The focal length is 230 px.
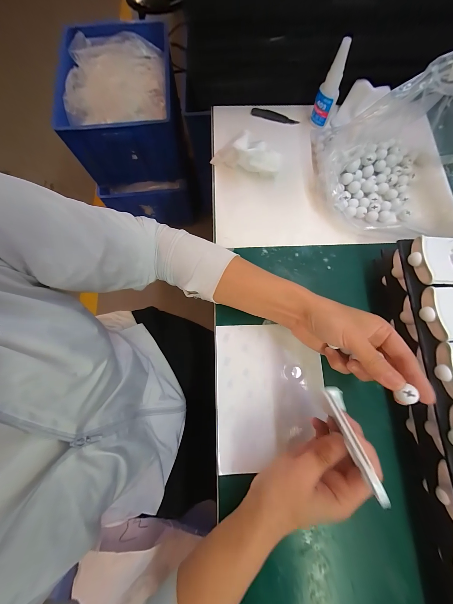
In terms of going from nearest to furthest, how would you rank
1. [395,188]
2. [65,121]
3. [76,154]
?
[395,188] → [65,121] → [76,154]

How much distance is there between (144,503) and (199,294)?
351 millimetres

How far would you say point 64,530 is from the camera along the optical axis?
17.6cm

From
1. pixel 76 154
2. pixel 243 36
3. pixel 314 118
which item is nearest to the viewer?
pixel 243 36

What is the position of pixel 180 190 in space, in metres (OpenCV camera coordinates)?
(-0.219, -0.526, 1.075)

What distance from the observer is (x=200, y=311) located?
51.7 cm

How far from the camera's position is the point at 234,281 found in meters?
0.28

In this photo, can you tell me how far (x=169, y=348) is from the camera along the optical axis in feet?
1.62

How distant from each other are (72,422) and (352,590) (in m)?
0.34

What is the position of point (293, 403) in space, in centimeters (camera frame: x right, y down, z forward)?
(8.3, 12.5, 28.0)

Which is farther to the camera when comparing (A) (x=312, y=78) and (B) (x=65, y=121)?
(B) (x=65, y=121)

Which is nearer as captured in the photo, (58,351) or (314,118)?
(58,351)

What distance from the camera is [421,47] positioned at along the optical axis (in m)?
0.35

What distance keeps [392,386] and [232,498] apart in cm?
20.9

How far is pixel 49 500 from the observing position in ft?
0.57

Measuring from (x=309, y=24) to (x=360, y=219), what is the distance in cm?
27.5

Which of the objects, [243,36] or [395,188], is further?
[395,188]

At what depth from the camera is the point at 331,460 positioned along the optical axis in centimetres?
20.9

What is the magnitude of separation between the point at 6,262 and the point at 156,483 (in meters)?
0.38

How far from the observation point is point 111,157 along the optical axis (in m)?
0.90

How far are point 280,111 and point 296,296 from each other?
0.37m

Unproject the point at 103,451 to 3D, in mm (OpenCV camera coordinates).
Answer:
(-124, 150, 228)

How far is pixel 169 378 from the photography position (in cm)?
41.5
